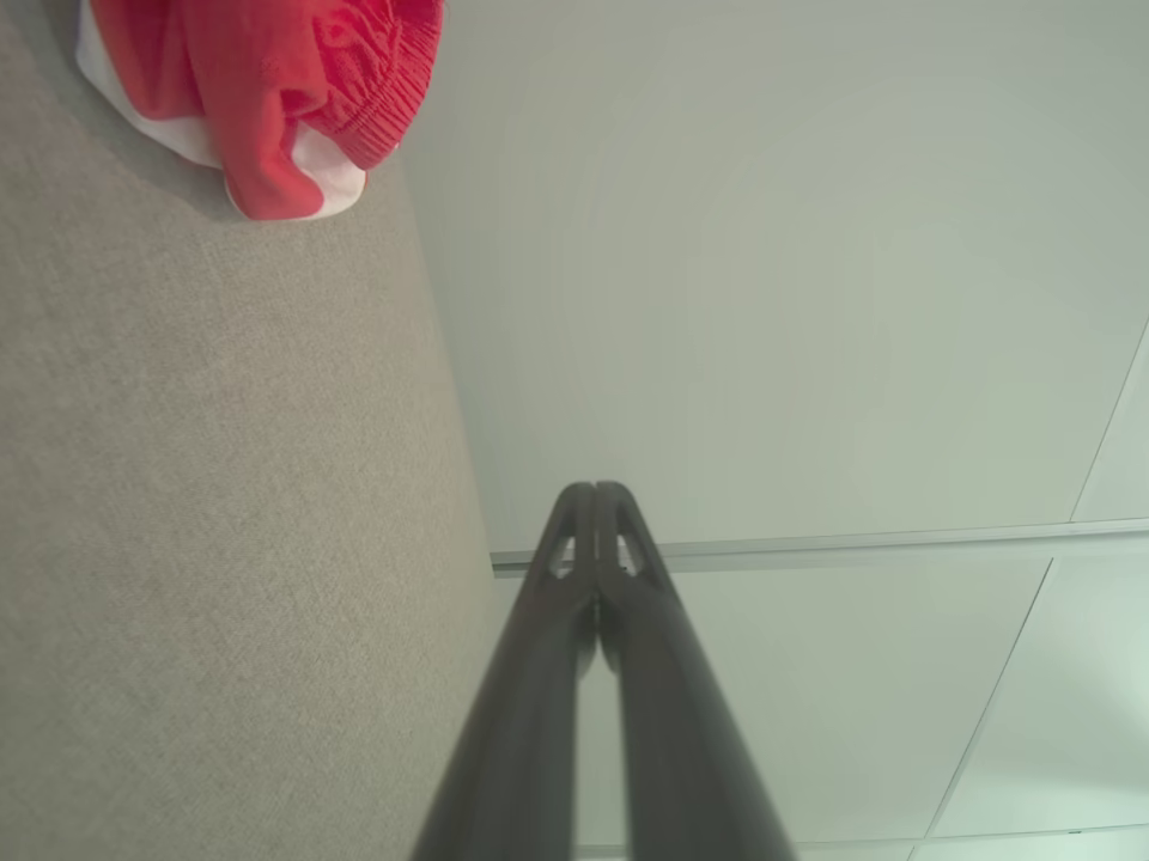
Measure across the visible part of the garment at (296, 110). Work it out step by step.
Physical span: about 8.5 cm
Endpoints: (119, 110), (415, 110)
Span in pixels = 415 - 119 = 296 px
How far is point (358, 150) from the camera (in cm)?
20.5
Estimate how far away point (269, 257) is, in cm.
22.2
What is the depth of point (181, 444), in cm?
17.8
